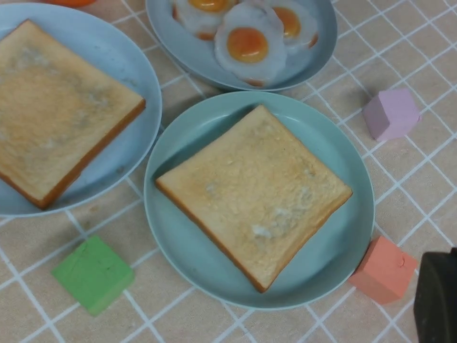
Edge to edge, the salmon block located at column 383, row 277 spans 3.9 cm.
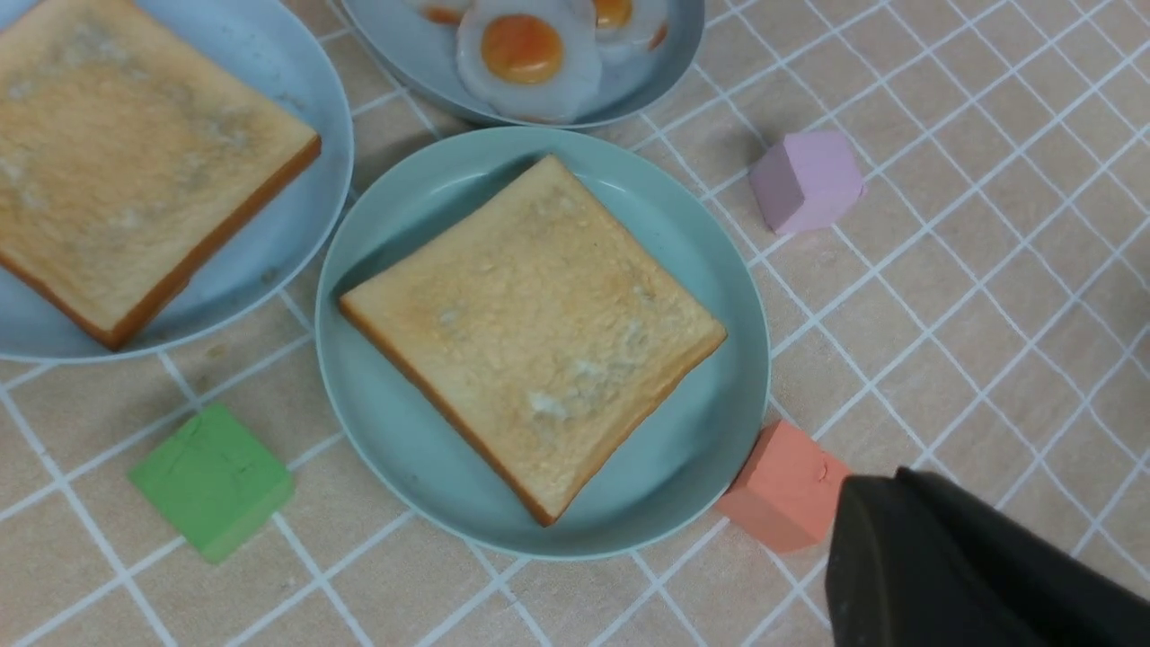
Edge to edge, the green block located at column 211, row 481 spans 4.2 cm.
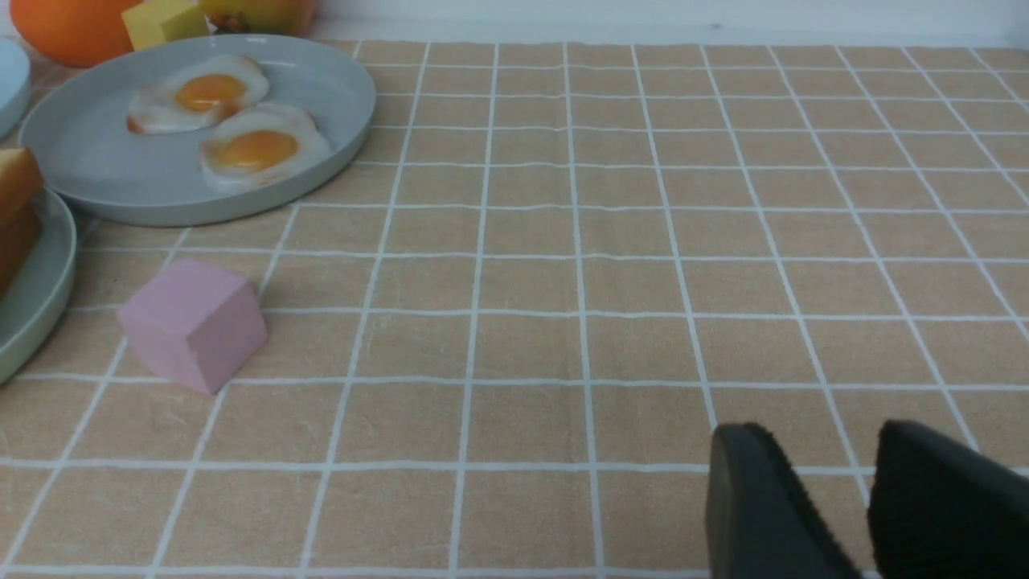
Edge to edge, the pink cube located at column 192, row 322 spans 5.3 cm.
